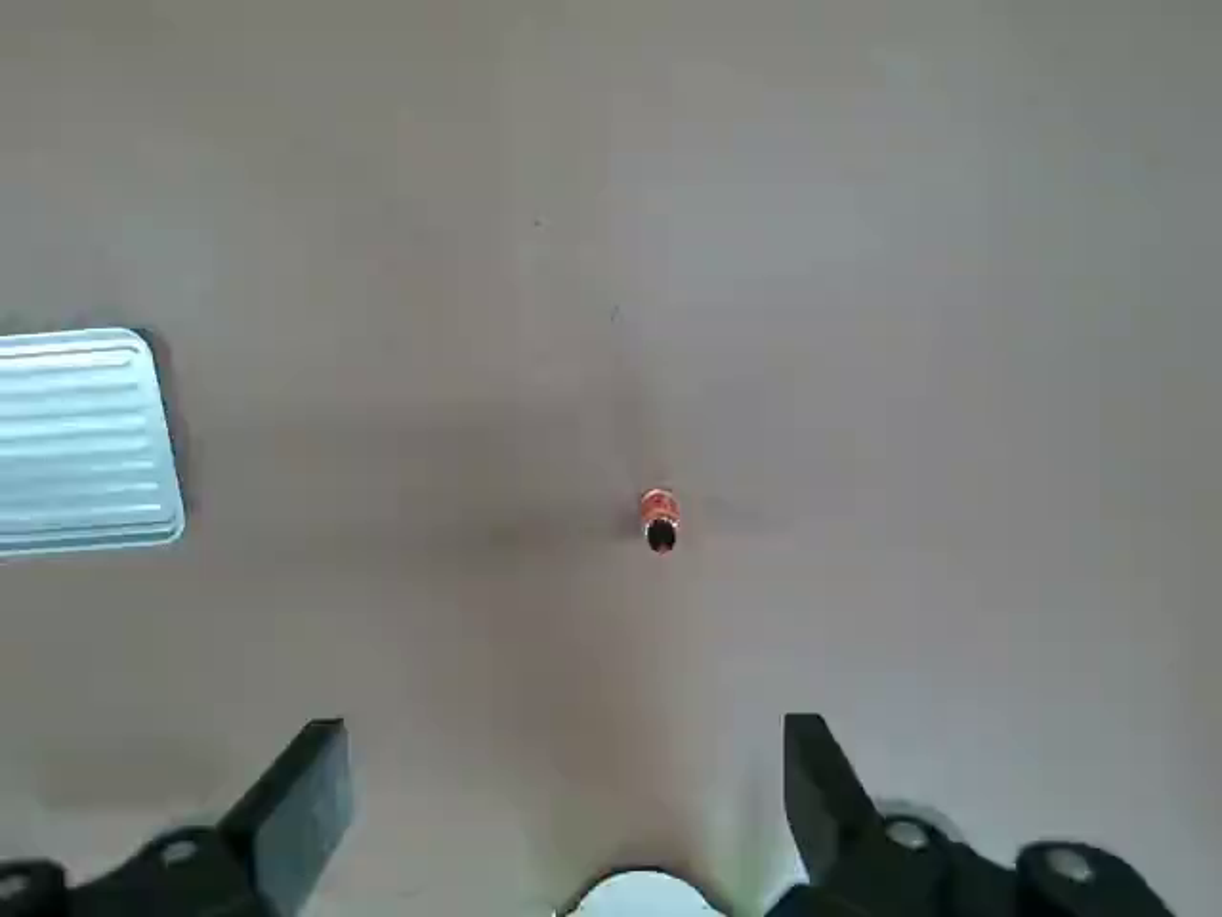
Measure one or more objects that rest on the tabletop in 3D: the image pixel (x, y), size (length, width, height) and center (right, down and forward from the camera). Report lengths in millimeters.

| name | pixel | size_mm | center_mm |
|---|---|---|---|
| small red battery | [659, 509] | [29, 29, 92] | [41, 50, 626] |

